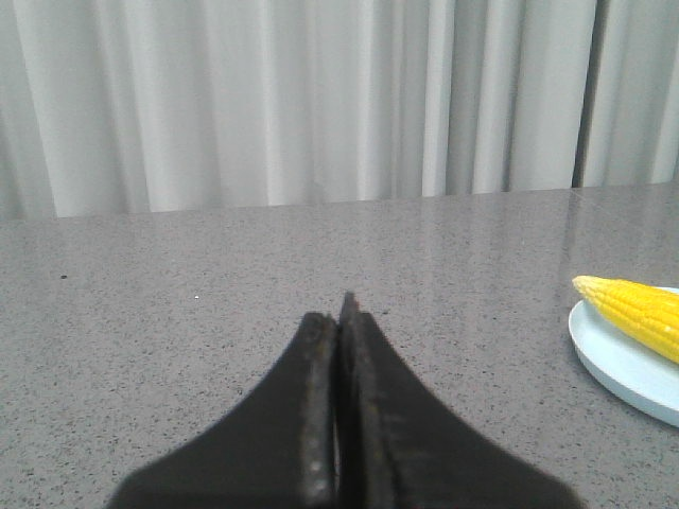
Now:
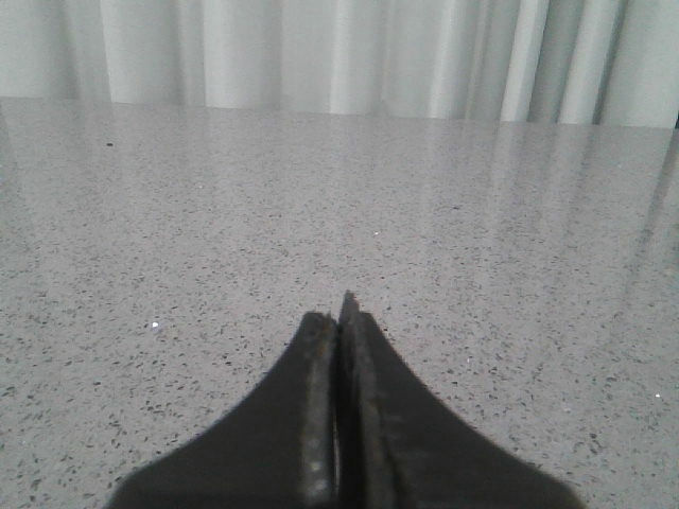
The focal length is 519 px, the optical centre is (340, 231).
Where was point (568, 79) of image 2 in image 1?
[475, 156]
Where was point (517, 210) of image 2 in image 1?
[435, 309]
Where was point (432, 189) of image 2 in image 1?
[363, 292]
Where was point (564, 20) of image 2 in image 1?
[465, 108]
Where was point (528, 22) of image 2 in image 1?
[435, 114]
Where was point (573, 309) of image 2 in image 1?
[478, 417]
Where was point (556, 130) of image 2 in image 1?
[471, 201]
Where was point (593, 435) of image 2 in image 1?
out of view
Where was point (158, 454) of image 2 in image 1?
out of view
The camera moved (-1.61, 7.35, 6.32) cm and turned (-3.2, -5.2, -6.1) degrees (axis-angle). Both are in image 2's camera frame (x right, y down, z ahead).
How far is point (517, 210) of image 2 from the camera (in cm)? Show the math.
In image 1: (435, 309)
Lens distortion: small
With the camera's turn undone = (435, 309) rotated by (3.2, 5.2, 6.1) degrees = (476, 293)
Parallax in y = 293 − 210 = 83 px
Pixels from centre = 293 − 231 = 62 px
Depth = (focal length × move down − pixels from centre × move ahead) / parallax = (519 × 7.35 − 62 × 6.32) / 83 = (3814.65 − 391.84) / 83 = 3422.81 / 83 = 41.2 cm
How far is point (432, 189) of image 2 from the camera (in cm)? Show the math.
In image 1: (363, 292)
Lens distortion: small
With the camera's turn undone = (363, 292) rotated by (3.2, 5.2, 6.1) degrees = (405, 268)
Parallax in y = 268 − 189 = 79 px
Pixels from centre = 268 − 231 = 37 px
Depth = (focal length × move down − pixels from centre × move ahead) / parallax = (519 × 7.35 − 37 × 6.32) / 79 = (3814.65 − 233.84) / 79 = 3580.81 / 79 = 45.3 cm
